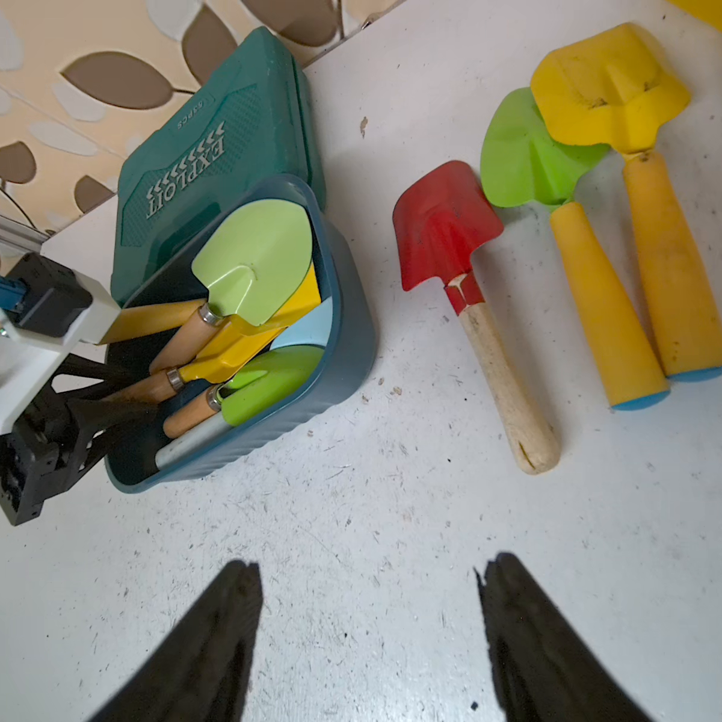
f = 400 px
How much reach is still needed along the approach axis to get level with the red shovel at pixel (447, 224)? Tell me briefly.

I'd say 0.198 m.

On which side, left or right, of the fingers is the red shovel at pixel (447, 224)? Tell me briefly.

Going by the photo, right.

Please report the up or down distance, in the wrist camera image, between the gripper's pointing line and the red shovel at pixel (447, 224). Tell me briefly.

I'd say 0.042 m up.

